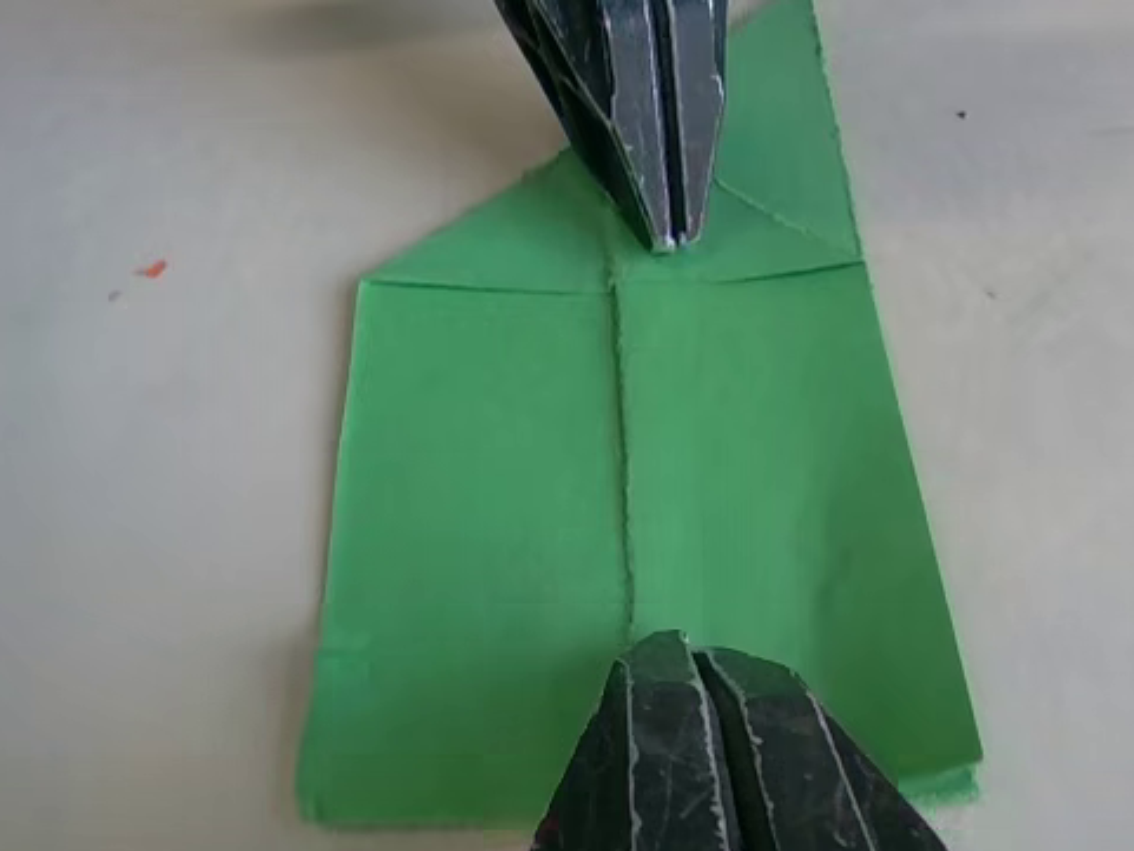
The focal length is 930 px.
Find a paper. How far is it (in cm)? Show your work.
Position in the image: (611, 442)
Endpoints: (336, 513), (890, 386)
Span in the image = √((890 − 336)² + (513 − 386)²) = 568 px
Real span ≈ 7.5 cm
Depth = focal length × real span ÷ span in the image = 930 × 7.5 ÷ 568 = 12.3 cm
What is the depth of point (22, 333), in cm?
13.0
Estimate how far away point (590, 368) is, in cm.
12.8
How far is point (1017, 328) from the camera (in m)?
0.13
